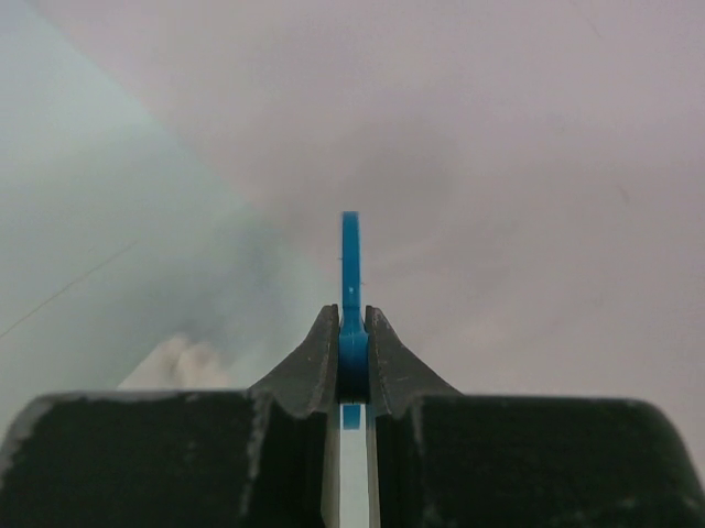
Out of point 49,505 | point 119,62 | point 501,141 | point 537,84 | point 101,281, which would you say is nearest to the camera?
point 49,505

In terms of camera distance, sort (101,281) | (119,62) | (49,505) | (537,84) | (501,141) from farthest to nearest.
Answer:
(119,62) → (101,281) → (501,141) → (537,84) → (49,505)

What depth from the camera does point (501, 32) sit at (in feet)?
0.732

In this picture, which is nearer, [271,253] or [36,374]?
[36,374]

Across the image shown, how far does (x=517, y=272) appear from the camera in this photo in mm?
309

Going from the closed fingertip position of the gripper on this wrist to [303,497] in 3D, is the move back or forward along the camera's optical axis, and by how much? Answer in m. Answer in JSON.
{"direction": "back", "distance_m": 0.096}

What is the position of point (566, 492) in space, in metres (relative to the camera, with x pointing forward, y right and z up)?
(0.030, 0.015, -0.016)

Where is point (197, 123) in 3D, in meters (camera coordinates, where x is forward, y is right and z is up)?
(0.342, -0.124, 0.109)

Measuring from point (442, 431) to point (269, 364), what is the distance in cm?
30.5

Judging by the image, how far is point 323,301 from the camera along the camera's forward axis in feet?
1.244

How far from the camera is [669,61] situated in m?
0.203

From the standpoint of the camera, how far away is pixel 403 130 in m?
0.277

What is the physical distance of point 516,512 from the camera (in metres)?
0.029

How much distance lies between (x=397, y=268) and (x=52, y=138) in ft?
0.893

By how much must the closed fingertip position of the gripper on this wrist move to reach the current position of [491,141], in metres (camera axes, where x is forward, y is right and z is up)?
(0.109, 0.085, 0.089)

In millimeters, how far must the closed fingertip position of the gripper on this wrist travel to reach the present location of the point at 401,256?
197

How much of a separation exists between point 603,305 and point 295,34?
0.274 metres

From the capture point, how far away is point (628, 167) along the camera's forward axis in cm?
23.7

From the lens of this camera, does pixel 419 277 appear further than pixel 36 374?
Yes

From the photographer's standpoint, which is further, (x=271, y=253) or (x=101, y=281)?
(x=271, y=253)

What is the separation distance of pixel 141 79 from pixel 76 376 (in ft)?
0.754

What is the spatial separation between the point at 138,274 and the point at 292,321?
4.71 inches

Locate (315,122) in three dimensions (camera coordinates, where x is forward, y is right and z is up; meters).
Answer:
(0.300, -0.026, 0.096)

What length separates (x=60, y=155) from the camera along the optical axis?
0.304 m

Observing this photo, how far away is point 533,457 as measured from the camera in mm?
31

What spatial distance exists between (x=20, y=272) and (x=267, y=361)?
166 millimetres

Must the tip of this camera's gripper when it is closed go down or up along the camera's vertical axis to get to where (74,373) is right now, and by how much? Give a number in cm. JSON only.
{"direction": "down", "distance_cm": 5.0}
